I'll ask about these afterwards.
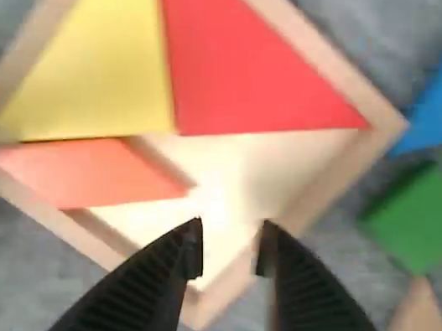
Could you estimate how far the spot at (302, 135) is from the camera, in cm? 15 centimetres
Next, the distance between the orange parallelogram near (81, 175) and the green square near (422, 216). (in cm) 13 centimetres
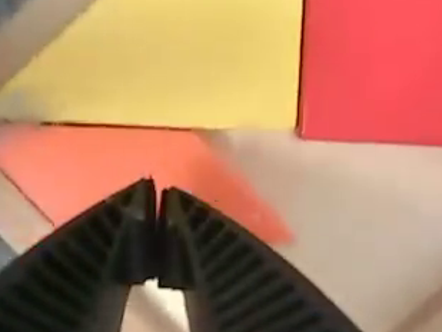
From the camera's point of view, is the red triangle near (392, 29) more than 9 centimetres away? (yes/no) yes
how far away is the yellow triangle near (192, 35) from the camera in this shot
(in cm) 14 centimetres
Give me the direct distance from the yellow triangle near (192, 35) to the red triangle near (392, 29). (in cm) 4 centimetres
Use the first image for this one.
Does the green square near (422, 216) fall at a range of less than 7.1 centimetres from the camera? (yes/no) no
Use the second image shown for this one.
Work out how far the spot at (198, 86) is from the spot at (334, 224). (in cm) 5 centimetres
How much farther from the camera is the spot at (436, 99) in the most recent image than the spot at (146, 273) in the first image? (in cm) 5 centimetres
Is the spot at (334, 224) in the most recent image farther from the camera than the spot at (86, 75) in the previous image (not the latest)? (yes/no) yes
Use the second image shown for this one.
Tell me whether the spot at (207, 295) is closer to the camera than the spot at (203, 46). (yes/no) yes
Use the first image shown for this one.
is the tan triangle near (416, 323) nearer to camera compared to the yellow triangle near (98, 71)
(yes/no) no
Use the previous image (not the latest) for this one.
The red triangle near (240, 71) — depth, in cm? 13 centimetres
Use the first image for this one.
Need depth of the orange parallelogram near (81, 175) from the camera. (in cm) 14 centimetres
